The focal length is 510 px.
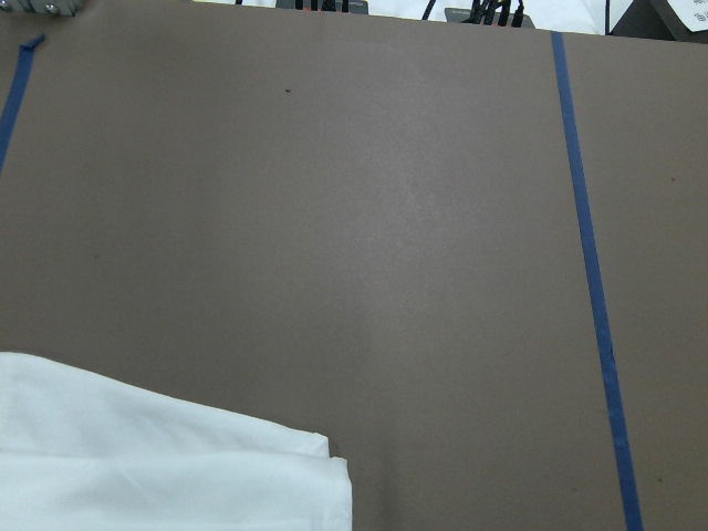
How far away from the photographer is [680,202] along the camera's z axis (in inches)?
14.78

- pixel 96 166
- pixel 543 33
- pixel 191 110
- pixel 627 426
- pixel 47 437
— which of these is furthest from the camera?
pixel 543 33

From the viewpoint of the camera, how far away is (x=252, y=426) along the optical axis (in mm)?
290

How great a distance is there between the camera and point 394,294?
12.90 inches

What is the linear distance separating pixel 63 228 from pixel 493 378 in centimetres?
28.4

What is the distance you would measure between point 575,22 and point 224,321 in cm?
51.4

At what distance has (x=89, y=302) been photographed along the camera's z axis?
306 mm

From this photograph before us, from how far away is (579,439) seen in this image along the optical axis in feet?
1.006

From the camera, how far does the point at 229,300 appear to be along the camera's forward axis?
31.6 cm

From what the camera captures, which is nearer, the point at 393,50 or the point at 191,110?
the point at 191,110

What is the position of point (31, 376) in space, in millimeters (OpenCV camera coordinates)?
(-183, 64, 288)

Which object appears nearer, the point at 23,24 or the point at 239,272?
the point at 239,272

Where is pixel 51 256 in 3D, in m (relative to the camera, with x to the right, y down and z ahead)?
(-0.187, -0.005, 0.314)

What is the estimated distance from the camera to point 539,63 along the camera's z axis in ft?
1.345

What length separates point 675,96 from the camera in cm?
41.2

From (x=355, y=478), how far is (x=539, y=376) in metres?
0.129

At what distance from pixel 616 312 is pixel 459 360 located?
114 mm

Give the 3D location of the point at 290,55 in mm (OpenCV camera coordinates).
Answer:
(-49, -158, 387)

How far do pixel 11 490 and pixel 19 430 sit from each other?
30 millimetres

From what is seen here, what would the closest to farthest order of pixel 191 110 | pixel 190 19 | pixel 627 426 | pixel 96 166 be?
pixel 627 426
pixel 96 166
pixel 191 110
pixel 190 19

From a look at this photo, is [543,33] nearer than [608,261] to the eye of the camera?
No

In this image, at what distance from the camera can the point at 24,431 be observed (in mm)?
278

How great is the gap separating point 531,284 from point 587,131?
14.0 cm
